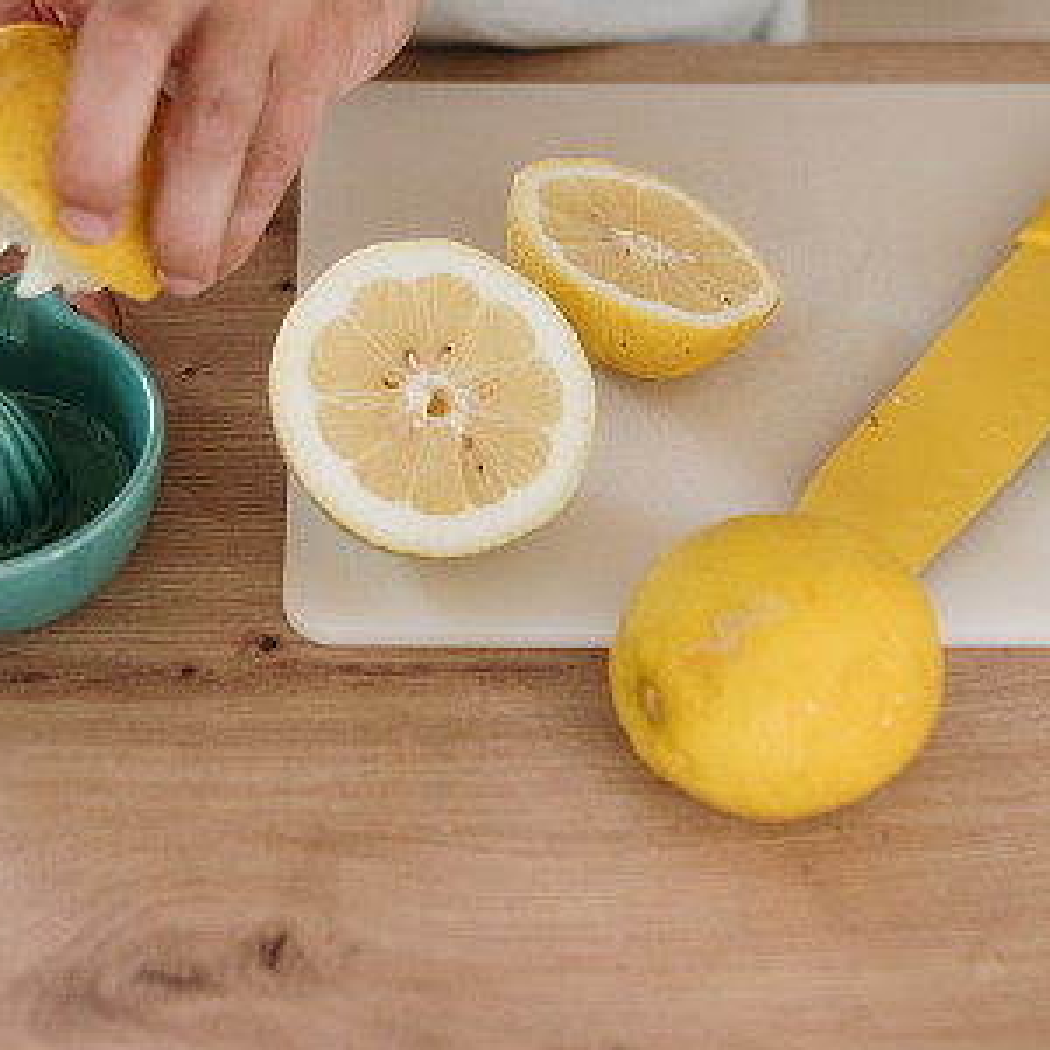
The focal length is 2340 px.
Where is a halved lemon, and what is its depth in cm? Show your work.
Pixel: (432, 400)
Endpoints: (295, 299), (568, 498)
Size in the image = sqrt((568 - 295)^2 + (498 - 299)^2) = 338 px
Real size: about 7.7 cm
Depth = focal length * real size / size in the image = 2340 * 7.7 / 338 = 53.3 cm
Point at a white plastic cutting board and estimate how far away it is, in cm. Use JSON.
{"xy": [852, 337], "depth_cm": 60.5}
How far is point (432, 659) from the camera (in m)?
0.530
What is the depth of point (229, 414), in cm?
58.9
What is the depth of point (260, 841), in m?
0.494
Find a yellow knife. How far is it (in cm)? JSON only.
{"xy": [1016, 341], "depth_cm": 59.3}
